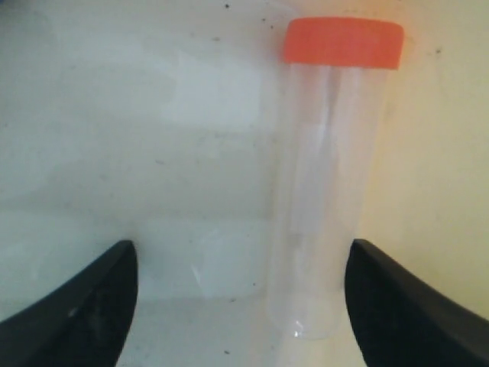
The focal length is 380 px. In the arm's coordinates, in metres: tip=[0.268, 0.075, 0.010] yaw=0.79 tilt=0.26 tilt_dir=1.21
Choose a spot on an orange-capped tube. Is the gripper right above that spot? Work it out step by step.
Orange-capped tube: at (329, 190)
Spot straight below the gripper: (231, 246)
Error right in the image ≈ 0.035 m
Error up in the image ≈ 0.020 m
Image right, in the arm's axes = (cos(yaw), sin(yaw)) = (cos(0.79), sin(0.79)) = (0.704, 0.710)
Image up, in the arm's axes = (-sin(yaw), cos(yaw)) = (-0.710, 0.704)
Move = error right · image right + error up · image up = 0.035 · (0.704, 0.710) + 0.020 · (-0.710, 0.704) = (0.010, 0.039) m
New position = tip + move = (0.268, 0.075) + (0.010, 0.039) = (0.278, 0.114) m
Distance to move = √(0.010² + 0.039²) = 0.040 m
Lined up (within 0.02 m)? 0.040 ≥ 0.02, so no
